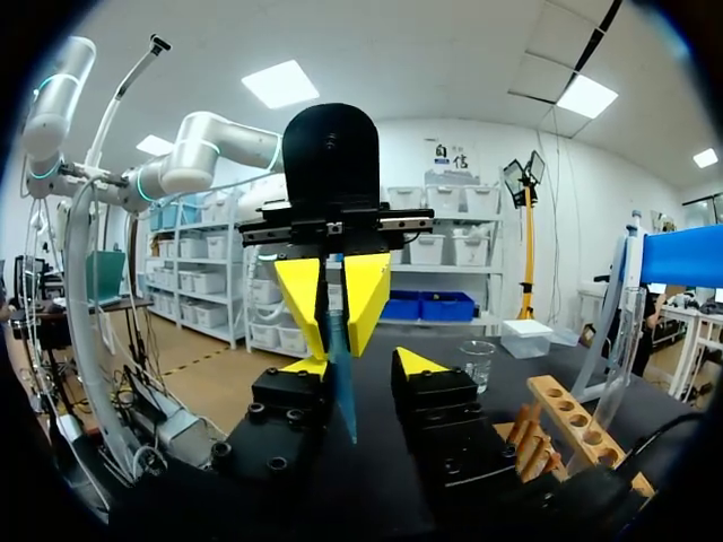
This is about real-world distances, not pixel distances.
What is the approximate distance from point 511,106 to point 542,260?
5.433 ft

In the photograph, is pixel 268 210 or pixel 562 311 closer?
pixel 268 210

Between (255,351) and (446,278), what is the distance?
6.893 ft

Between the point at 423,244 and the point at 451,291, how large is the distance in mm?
757

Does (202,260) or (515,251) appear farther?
(202,260)

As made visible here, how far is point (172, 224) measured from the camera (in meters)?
2.50

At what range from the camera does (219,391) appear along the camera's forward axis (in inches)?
52.39

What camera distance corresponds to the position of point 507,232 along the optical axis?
6.870 ft

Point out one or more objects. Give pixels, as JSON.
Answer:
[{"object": "test tube", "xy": [341, 408]}]

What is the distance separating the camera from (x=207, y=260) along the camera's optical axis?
7.366ft

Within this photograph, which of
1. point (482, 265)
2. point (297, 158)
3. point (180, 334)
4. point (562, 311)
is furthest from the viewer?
point (180, 334)

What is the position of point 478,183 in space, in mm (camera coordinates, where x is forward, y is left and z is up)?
(2178, -1160, 833)

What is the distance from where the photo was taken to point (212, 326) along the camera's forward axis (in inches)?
92.92

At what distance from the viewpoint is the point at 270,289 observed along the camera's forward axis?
2092 millimetres

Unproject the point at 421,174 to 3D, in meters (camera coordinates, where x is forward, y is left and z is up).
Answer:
(2.309, -0.576, 0.928)

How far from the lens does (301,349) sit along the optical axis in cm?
198.8

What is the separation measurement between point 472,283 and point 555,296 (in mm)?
997

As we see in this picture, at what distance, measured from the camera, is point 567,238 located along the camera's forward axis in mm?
1912
